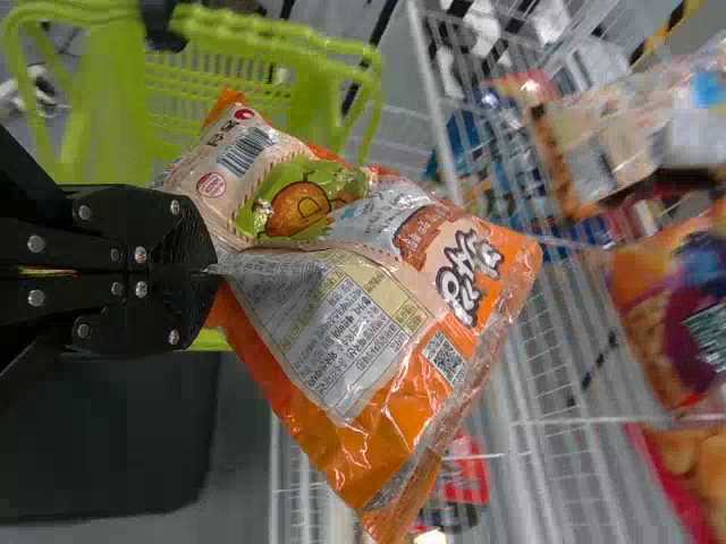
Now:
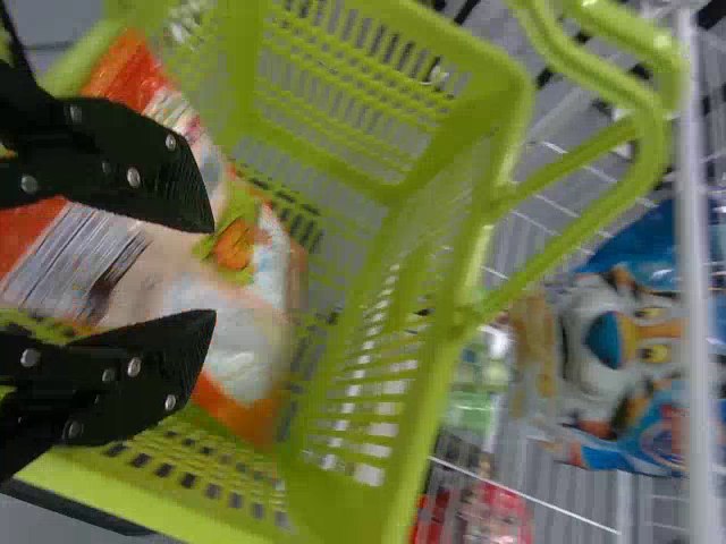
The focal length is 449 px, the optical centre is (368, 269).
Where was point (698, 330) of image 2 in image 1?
[447, 171]
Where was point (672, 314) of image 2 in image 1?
[473, 184]
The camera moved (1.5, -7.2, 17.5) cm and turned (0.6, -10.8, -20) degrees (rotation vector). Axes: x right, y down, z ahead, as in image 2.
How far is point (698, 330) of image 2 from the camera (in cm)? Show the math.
In image 1: (447, 171)
Lens distortion: small
With the camera's turn undone = (447, 171) rotated by (-0.6, 10.8, 20) degrees = (567, 220)
Parallax in x = 567 - 698 = -131 px
Pixels from centre = 567 - 368 = 199 px
Depth = (focal length * move right - pixels from centre * move ahead) / parallax = (449 * 1.5 - 199 * 17.5) / (-131) = (673.5 - 3482.5) / (-131) = -2809 / (-131) = 21.4 cm
